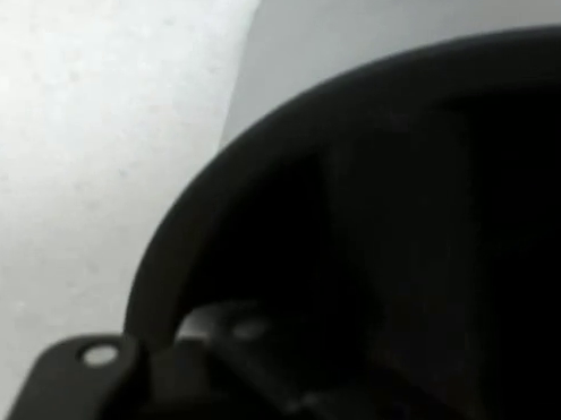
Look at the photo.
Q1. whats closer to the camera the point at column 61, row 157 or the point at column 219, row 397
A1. The point at column 219, row 397.

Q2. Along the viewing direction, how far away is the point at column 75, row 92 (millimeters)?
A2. 290 mm.

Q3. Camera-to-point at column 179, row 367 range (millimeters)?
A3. 121 mm.

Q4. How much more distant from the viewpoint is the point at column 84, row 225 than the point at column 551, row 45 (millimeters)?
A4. 211 mm.

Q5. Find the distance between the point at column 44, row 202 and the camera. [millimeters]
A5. 314 mm.

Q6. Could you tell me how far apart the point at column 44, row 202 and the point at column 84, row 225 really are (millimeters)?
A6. 16 mm.

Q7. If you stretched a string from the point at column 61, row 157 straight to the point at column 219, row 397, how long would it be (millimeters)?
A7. 207 mm.

